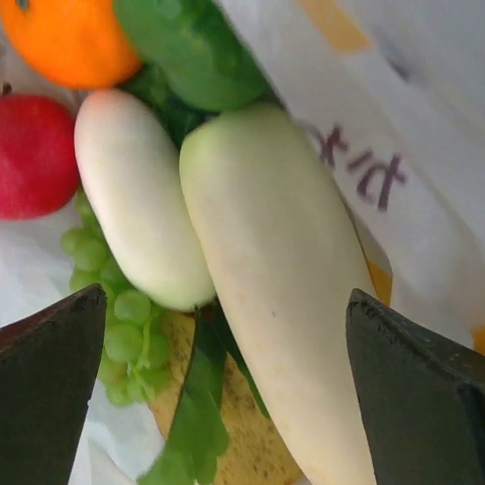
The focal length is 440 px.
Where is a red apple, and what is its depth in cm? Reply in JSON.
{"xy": [4, 151], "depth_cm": 23.3}
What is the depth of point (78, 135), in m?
0.22
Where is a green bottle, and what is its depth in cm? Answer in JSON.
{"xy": [197, 44], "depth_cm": 17.2}
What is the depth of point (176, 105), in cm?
21.0
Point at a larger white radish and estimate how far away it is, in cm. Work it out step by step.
Position in the image: (272, 274)
Endpoints: (229, 323), (369, 273)
Size in pixels = √((369 - 229)² + (323 - 273)²) = 149 px
Real size ≈ 6.5 cm
Distance = focal length · real size / size in pixels = 440 · 6.5 / 149 = 19.2 cm
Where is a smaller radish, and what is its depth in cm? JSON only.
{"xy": [141, 197], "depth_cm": 21.7}
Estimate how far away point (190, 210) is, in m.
0.20
